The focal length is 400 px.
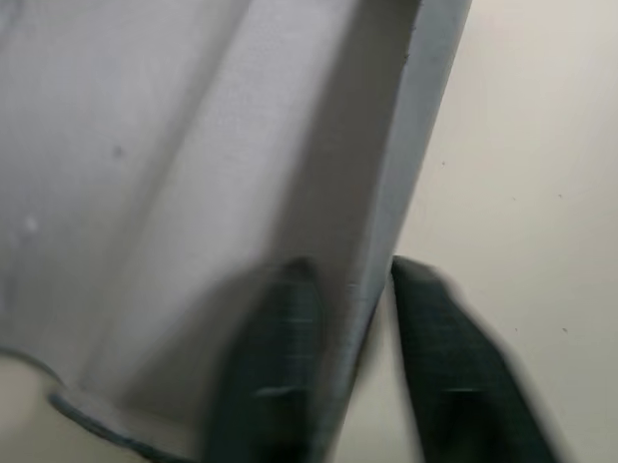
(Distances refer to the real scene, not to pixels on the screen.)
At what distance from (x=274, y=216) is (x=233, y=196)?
0.019m

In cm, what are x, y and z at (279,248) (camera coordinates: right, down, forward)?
(-0.8, 0.5, 11.0)

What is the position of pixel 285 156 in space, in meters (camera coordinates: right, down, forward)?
(-0.007, -0.022, 0.117)

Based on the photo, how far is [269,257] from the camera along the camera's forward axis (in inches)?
4.32

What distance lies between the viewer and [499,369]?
6.8cm

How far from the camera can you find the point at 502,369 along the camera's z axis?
0.068 m

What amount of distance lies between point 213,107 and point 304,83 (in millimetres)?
30

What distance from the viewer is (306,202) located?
0.364 ft

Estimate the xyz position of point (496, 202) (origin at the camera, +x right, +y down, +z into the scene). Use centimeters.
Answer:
(5.4, -0.8, 11.2)

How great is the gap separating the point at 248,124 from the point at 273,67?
2.2 centimetres

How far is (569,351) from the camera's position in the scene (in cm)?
10.1

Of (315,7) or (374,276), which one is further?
(315,7)

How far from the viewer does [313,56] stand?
12.8cm

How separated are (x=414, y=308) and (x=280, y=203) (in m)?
0.054

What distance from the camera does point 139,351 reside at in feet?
0.327

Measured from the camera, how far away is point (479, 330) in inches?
2.93

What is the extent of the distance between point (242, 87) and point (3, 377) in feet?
0.340

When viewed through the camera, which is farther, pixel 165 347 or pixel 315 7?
pixel 315 7

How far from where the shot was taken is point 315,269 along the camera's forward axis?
3.51 inches

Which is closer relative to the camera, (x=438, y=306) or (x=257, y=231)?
(x=438, y=306)
